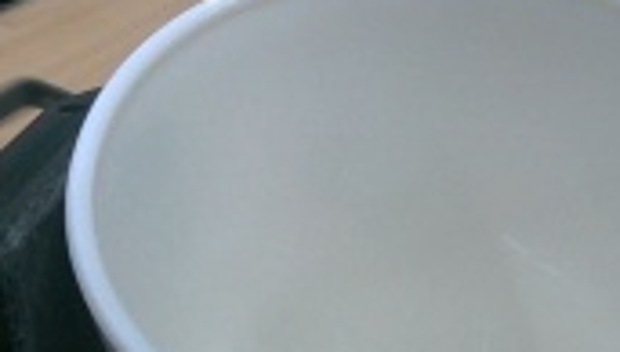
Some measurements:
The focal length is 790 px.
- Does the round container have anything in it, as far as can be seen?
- No, it looks empty
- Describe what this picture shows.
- A blurry close-up looks into a round white container with a smooth rim, with a dark object beside it on the left and a light brown surface behind.
- Distance of the white paper cup near <484, 234> from the lens? Use a full sentence.
- Seen from the camera, the white paper cup near <484, 234> lies at a depth of 11.7 centimeters.
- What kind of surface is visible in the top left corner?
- It is a light brown surface that looks like wood.
